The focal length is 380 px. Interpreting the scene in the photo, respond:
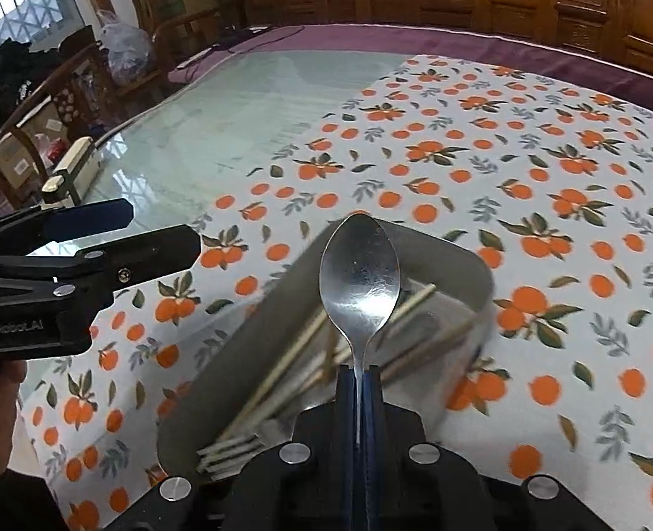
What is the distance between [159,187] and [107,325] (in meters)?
0.23

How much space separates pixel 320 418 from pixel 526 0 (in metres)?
1.29

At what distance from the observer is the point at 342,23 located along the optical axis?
132.7 cm

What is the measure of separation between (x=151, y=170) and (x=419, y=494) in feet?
1.94

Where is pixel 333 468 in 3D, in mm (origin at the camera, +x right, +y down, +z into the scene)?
(1, 45, 76)

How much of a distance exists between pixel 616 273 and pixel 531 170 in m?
0.14

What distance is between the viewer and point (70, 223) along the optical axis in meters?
0.18

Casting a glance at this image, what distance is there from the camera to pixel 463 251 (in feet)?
0.73

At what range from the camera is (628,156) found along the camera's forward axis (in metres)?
0.32

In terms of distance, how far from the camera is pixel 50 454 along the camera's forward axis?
24.8 centimetres

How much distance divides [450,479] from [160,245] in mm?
126

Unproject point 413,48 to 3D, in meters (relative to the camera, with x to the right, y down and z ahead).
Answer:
(0.234, -0.620, 0.936)

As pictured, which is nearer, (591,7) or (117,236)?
(117,236)

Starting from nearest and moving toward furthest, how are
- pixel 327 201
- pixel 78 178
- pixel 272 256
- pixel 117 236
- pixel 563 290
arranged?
1. pixel 563 290
2. pixel 272 256
3. pixel 327 201
4. pixel 117 236
5. pixel 78 178

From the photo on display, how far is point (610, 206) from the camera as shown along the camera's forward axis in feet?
0.93

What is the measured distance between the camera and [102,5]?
1441 mm

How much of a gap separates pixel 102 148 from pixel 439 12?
3.675 ft

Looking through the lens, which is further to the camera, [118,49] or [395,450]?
[118,49]

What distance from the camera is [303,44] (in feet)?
3.90

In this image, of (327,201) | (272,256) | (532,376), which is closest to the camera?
(532,376)

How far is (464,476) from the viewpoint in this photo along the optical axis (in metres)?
0.07

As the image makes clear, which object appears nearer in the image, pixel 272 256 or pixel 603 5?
pixel 272 256

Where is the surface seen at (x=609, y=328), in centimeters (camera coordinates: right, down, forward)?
(20.0, 4.3, 21.3)
